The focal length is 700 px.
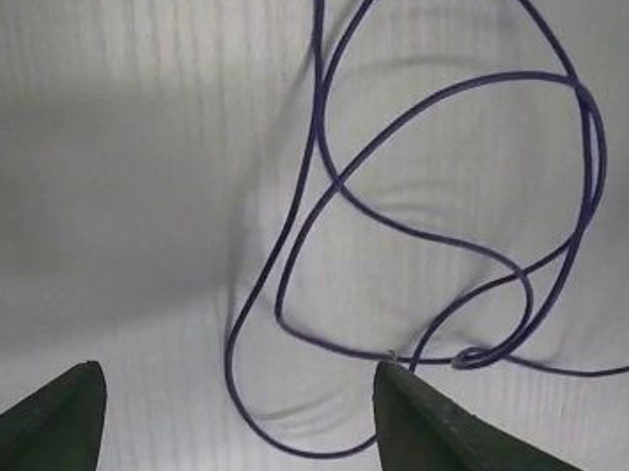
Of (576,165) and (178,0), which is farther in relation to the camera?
(576,165)

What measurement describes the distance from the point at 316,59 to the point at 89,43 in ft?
0.17

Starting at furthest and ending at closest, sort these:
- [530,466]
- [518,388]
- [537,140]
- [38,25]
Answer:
1. [518,388]
2. [537,140]
3. [38,25]
4. [530,466]

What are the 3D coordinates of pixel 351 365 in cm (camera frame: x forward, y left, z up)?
(19.9, -1.0, -3.7)

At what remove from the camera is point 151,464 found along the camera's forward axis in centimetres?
18.4

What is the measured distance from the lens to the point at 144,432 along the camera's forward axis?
7.09 inches

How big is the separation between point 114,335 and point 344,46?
8.9cm

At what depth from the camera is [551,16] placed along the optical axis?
7.46 inches

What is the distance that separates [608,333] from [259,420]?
0.12 meters

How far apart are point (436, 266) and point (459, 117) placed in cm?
4.1

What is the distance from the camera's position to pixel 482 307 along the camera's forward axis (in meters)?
0.21

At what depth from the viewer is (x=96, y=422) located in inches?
5.39

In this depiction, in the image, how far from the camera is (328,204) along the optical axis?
0.593ft

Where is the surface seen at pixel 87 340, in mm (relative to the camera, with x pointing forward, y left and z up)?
(166, 56, -26)

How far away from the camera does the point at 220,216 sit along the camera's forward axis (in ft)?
0.56

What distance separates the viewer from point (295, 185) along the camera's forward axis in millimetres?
175

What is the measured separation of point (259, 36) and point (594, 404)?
6.74 inches

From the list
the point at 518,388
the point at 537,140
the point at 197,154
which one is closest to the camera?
the point at 197,154

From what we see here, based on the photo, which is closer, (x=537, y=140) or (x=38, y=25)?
(x=38, y=25)

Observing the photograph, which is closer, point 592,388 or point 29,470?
point 29,470

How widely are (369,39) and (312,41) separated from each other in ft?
0.05

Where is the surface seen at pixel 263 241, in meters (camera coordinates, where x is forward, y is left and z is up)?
(0.177, 0.013, -0.002)

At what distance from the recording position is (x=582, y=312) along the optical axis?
8.96 inches
